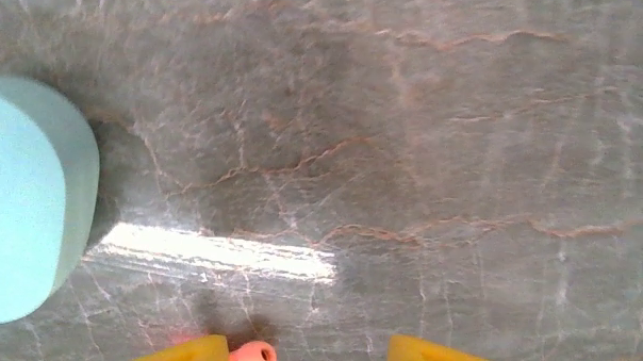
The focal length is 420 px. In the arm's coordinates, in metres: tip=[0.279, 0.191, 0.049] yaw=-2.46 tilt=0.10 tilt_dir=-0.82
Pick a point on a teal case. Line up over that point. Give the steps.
Teal case: at (14, 212)
Where the gripper would land: (308, 274)
Gap right in the picture ≈ -0.065 m
Gap up in the picture ≈ 0.031 m
Picture right, in the arm's axes = (cos(yaw), sin(yaw)) = (cos(-2.46), sin(-2.46)) = (-0.777, -0.630)
Picture up, in the arm's axes = (-sin(yaw), cos(yaw)) = (0.630, -0.777)
Move = gap right × picture right + gap up × picture up = -0.065 × (-0.777, -0.630) + 0.031 × (0.630, -0.777) = (0.070, 0.017) m
Target = tip + move = (0.279, 0.191) + (0.070, 0.017) = (0.349, 0.208) m
Length of the move = √(0.070² + 0.017²) = 0.072 m
Lined up before the move (within 0.02 m)? 0.072 ≥ 0.02, so no
